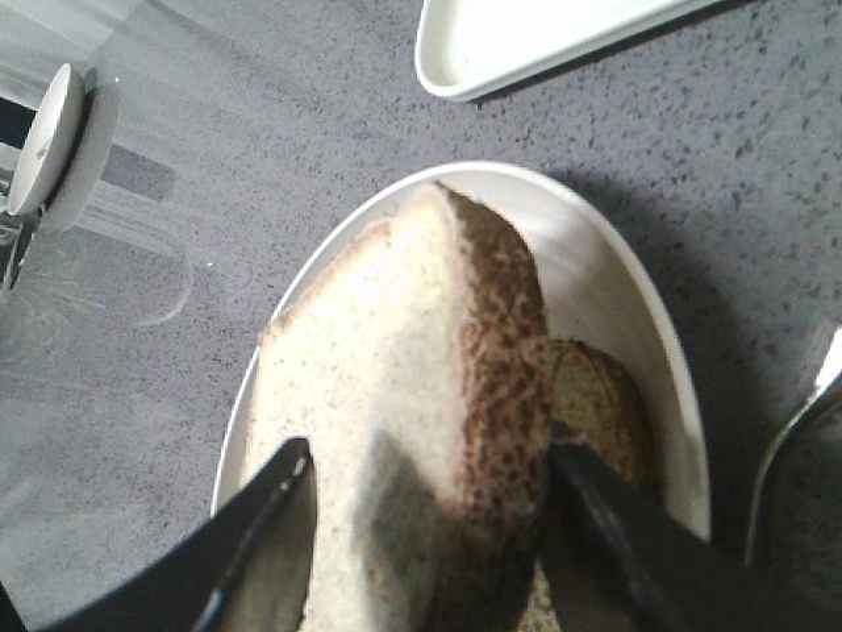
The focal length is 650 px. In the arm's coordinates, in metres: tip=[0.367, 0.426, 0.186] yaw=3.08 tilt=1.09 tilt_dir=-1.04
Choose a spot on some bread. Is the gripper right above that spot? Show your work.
Bread: pixel (408, 362)
Spot straight below the gripper: (433, 478)
Offset right in the image: about 0.010 m, after correcting for the viewing angle (in raw pixels, the point is left of the landing spot)
Offset up in the image: about 0.016 m
Image right, in the arm's axes = (cos(yaw), sin(yaw)) = (cos(3.08), sin(3.08)) = (-0.998, 0.062)
Image up, in the arm's axes = (-sin(yaw), cos(yaw)) = (-0.062, -0.998)
Move = offset right * image right + offset up * image up = 0.010 * (-0.998, 0.062) + 0.016 * (-0.062, -0.998) = (-0.011, -0.015) m
Goal = tip + move = (0.367, 0.426) + (-0.011, -0.015) = (0.356, 0.411) m
Length of the move = sqrt((-0.011)^2 + (-0.015)^2) = 0.019 m
Lined up (within 0.02 m)? 0.019 < 0.02, so yes
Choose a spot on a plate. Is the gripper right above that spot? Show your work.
Plate: pixel (600, 296)
Spot straight below the gripper: (433, 478)
Offset right in the image: about 0.009 m
Offset up in the image: about 0.051 m
Image right, in the arm's axes = (cos(yaw), sin(yaw)) = (cos(3.08), sin(3.08)) = (-0.998, 0.062)
Image up, in the arm's axes = (-sin(yaw), cos(yaw)) = (-0.062, -0.998)
Move = offset right * image right + offset up * image up = 0.009 * (-0.998, 0.062) + 0.051 * (-0.062, -0.998) = (-0.012, -0.050) m
Goal = tip + move = (0.367, 0.426) + (-0.012, -0.050) = (0.355, 0.376) m
Length of the move = sqrt((-0.012)^2 + (-0.050)^2) = 0.051 m
Lined up (within 0.02 m)? 0.051 >= 0.02, so no
